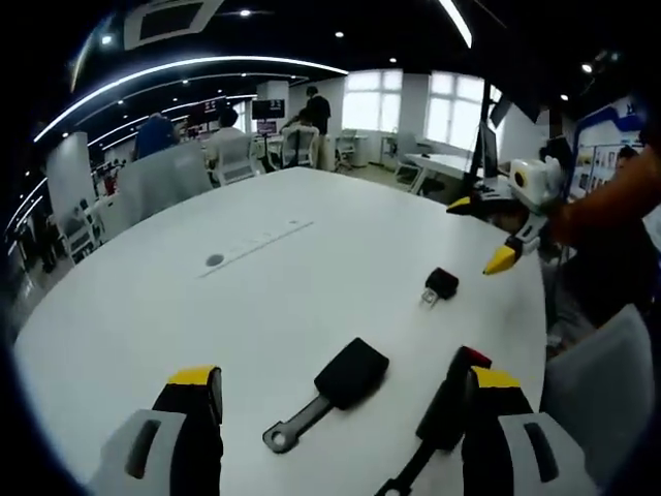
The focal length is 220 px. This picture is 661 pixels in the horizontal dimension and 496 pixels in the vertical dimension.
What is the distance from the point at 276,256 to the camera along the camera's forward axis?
0.413 m

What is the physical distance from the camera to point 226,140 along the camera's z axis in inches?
75.45

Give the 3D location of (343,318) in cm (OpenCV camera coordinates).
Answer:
(0.4, 7.7, 30.0)

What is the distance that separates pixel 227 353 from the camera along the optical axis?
240mm

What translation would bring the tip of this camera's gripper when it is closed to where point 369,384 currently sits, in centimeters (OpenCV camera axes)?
(2.7, 7.3, 9.5)

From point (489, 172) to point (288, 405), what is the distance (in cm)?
91.0

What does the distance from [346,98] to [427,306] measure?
18.327 feet

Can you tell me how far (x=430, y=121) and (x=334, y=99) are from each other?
8.309ft

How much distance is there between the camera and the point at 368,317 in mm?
302

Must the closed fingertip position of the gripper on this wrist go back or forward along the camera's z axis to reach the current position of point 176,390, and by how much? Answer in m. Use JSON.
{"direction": "back", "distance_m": 0.054}

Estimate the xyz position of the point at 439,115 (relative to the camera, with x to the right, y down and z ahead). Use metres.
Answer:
(1.905, -2.869, 3.182)

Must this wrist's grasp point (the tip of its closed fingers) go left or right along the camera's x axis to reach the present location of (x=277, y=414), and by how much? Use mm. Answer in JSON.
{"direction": "left", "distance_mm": 71}

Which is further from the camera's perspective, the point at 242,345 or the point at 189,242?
the point at 189,242

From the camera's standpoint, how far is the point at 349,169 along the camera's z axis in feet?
13.238

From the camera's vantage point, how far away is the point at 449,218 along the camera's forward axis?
0.605m

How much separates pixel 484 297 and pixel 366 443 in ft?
1.043

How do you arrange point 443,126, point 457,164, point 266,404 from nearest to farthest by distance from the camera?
point 266,404 → point 457,164 → point 443,126

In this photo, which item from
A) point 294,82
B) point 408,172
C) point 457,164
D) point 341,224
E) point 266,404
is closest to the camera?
point 266,404

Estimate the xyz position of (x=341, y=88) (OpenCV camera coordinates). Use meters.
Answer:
(0.014, -4.307, 4.089)

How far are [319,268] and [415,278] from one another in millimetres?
173

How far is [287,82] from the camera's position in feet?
14.535

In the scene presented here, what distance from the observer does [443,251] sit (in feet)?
1.477

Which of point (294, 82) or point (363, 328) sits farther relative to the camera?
point (294, 82)

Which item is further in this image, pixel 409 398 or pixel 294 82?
pixel 294 82

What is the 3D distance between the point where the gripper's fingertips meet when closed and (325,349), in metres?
0.153

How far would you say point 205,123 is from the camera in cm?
238.0

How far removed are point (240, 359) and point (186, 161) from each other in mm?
985
